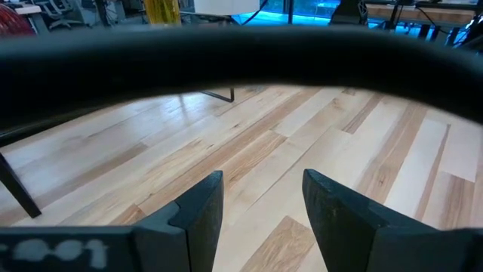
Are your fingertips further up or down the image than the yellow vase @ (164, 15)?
Down.
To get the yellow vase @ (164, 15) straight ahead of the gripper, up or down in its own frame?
Up.
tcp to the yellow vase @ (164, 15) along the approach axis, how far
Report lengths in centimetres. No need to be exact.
40 centimetres.
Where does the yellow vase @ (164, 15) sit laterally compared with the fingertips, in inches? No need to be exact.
6 inches to the left.
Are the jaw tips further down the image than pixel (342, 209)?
No.
